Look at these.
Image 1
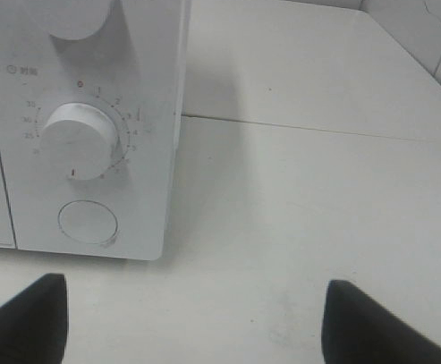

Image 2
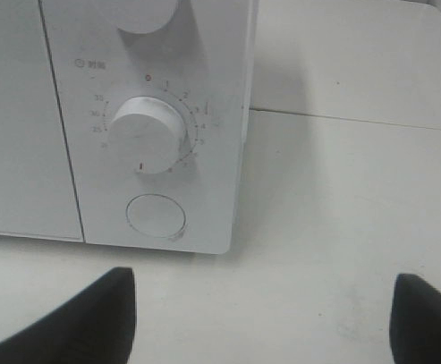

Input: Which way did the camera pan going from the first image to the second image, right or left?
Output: Left.
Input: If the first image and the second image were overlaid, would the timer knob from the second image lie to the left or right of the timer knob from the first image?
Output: Right.
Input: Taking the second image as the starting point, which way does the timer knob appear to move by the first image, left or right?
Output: Left.
